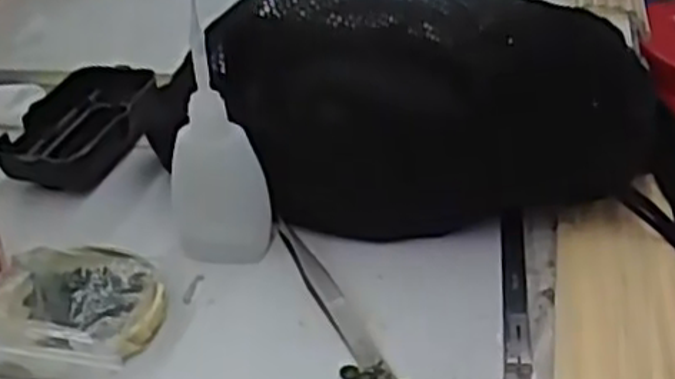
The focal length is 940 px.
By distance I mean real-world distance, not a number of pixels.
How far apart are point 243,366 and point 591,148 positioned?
204 mm

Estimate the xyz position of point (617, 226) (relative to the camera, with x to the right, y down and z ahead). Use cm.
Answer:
(13.7, 1.8, 45.0)

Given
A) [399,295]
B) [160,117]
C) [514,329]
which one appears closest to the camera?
[514,329]

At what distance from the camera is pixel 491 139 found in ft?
1.454

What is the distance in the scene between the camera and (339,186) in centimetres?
45.8

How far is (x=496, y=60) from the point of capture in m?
0.437

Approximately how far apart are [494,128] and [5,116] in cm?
29.6

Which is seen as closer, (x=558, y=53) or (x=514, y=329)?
(x=514, y=329)

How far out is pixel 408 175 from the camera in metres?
0.455

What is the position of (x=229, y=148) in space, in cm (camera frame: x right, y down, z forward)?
(-4.8, -1.9, 43.1)

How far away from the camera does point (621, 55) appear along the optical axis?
0.448 meters

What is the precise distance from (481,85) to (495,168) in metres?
0.048

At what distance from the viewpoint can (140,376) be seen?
37.9 centimetres

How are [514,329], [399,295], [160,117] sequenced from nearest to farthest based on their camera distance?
[514,329], [399,295], [160,117]

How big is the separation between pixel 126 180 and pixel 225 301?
0.441 feet

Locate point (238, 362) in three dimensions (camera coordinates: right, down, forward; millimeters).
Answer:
(-41, 72, 390)

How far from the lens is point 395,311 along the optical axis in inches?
16.34

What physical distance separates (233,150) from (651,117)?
209 millimetres

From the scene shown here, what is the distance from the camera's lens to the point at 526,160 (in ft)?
1.498

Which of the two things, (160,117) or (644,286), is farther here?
(160,117)

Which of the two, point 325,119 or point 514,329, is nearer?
point 514,329

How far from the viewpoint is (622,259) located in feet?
1.419

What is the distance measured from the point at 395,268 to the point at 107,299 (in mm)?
129
